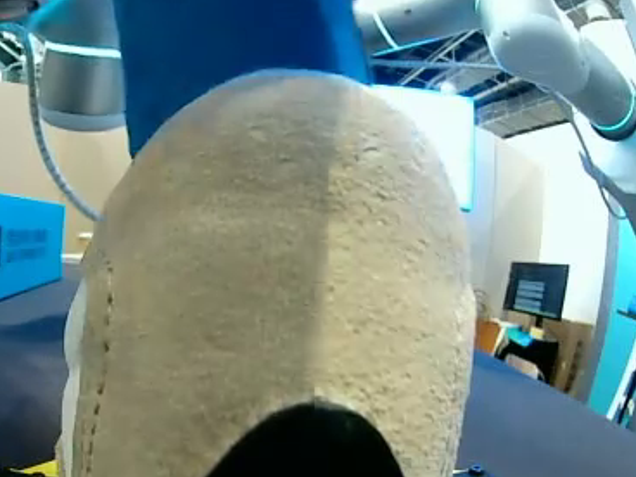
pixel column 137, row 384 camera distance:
1.9 in
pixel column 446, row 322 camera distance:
2.7 in
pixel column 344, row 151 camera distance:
2.6 in
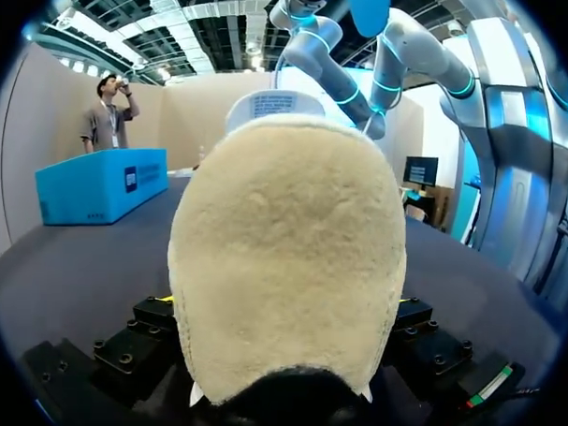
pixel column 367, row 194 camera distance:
2.0 in
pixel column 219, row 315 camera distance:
1.9 in
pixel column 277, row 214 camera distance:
1.9 in
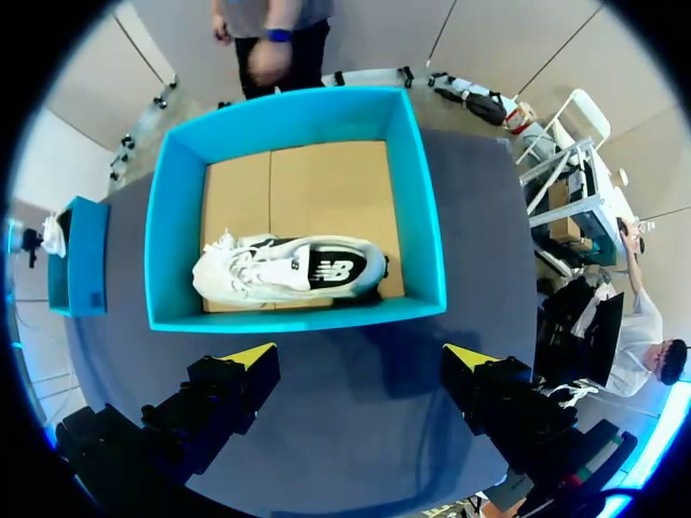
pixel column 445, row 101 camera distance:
50.9 in
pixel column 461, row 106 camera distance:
51.3 in
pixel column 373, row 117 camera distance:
12.0 in
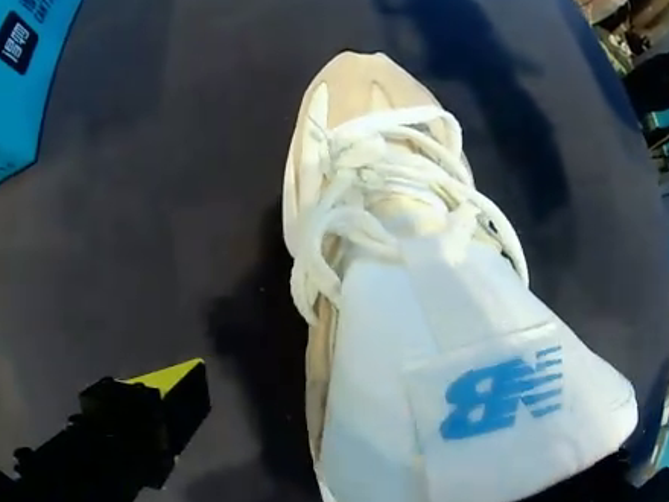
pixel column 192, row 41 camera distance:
8.1 in
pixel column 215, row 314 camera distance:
7.5 in
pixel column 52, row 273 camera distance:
7.2 in
